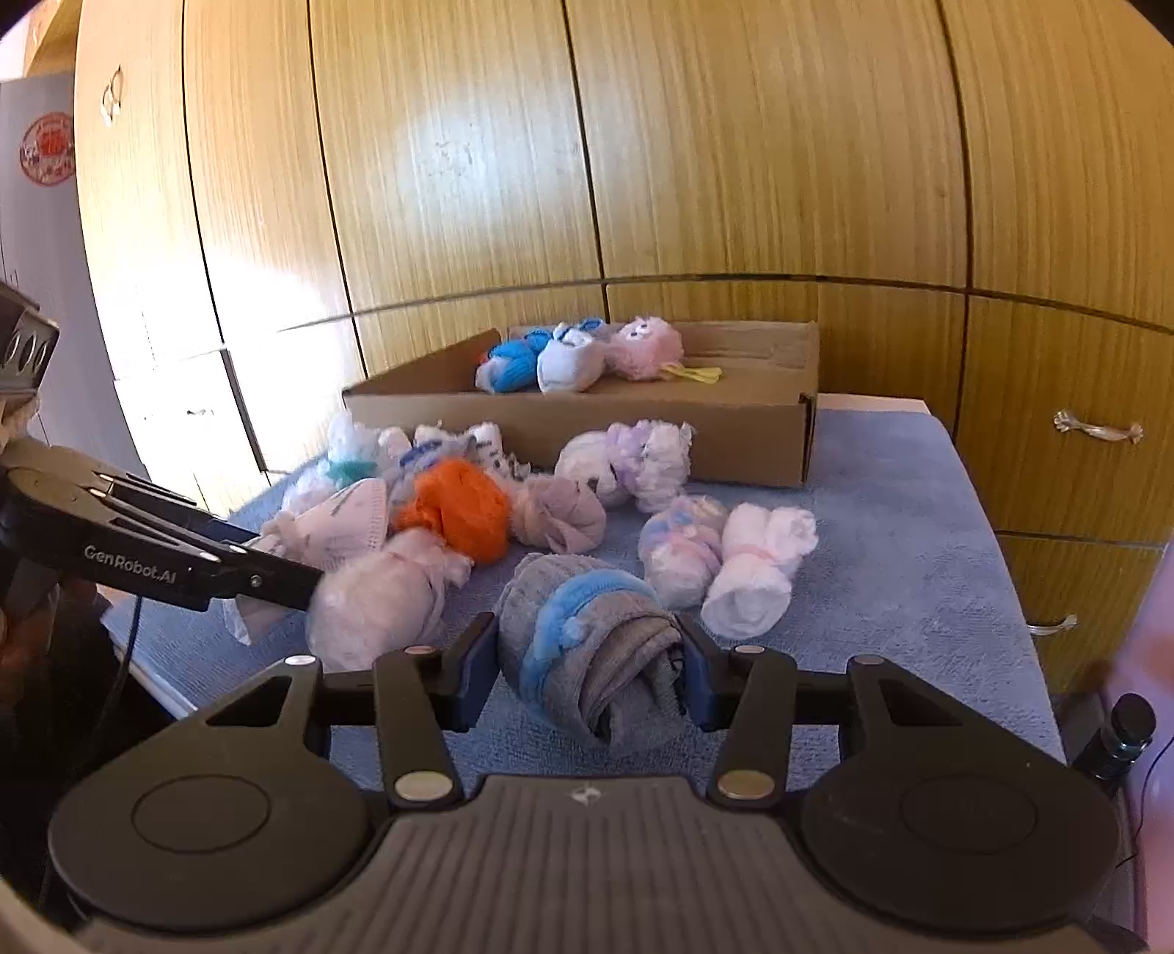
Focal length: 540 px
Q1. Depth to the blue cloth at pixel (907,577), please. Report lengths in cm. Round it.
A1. 20 centimetres

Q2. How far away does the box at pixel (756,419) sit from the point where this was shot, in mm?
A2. 253 millimetres

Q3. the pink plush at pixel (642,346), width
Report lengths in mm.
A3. 62 millimetres

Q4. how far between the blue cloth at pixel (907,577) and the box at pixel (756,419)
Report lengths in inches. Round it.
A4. 4 inches

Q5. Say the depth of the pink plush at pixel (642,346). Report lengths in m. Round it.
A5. 0.42 metres

